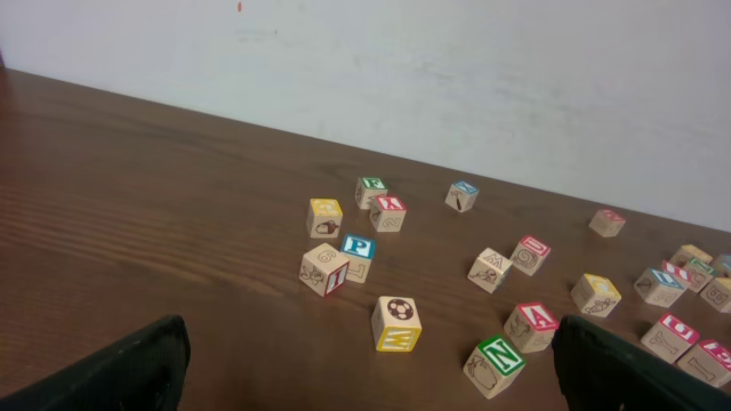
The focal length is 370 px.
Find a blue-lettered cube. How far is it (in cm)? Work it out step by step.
Pixel: (359, 247)
Endpoints: (351, 279), (361, 237)
Size in pixels = sqrt((361 - 351)^2 + (279 - 237)^2) = 43 px
Physical size: about 4.0 cm
Distance from the camera = focal length * physical size / size in pixels = 370 * 4.0 / 43 = 34.4 cm
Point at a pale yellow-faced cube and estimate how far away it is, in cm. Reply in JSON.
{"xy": [595, 295], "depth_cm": 37.2}
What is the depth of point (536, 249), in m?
0.415
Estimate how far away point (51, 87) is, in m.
0.541
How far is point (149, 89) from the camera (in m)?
0.570
